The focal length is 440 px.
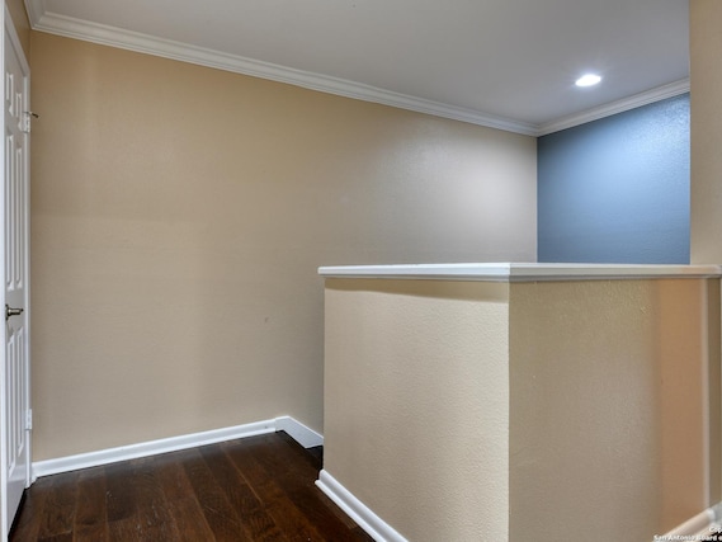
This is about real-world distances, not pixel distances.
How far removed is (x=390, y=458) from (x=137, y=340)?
1.62 meters

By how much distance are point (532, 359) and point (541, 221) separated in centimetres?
324

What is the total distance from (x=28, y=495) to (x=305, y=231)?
6.62ft

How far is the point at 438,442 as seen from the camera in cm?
146

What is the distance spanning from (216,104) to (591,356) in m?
2.45

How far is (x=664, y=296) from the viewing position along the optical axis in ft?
5.22

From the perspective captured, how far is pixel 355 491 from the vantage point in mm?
1898

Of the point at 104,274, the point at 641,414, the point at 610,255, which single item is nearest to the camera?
the point at 641,414

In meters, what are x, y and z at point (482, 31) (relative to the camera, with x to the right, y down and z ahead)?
(0.67, -1.33, 2.44)

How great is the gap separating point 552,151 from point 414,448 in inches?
134

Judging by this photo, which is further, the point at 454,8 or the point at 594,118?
the point at 594,118

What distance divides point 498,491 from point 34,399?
2284mm

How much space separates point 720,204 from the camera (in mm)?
1865

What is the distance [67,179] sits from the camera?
2.30 meters

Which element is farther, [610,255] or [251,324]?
[610,255]

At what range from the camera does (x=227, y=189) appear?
8.92 ft

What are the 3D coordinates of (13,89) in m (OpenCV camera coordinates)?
(-1.49, -0.78, 1.86)

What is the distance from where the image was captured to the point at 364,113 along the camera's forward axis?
10.8 feet

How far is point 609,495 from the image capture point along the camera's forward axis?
4.61 ft

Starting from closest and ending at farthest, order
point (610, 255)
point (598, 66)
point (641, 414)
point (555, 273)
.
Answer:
point (555, 273)
point (641, 414)
point (598, 66)
point (610, 255)

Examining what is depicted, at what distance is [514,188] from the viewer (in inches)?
160

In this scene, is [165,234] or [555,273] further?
[165,234]

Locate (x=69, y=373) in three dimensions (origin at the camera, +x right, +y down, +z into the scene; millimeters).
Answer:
(-1550, 546, 2310)
